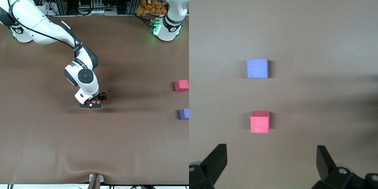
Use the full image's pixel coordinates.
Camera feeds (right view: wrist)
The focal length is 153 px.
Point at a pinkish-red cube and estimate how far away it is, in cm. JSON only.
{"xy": [260, 122], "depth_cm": 51.5}
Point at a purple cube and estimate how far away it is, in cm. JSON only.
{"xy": [257, 69], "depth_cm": 47.9}
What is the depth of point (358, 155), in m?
0.617
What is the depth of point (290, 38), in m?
0.516
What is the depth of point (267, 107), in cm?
56.6
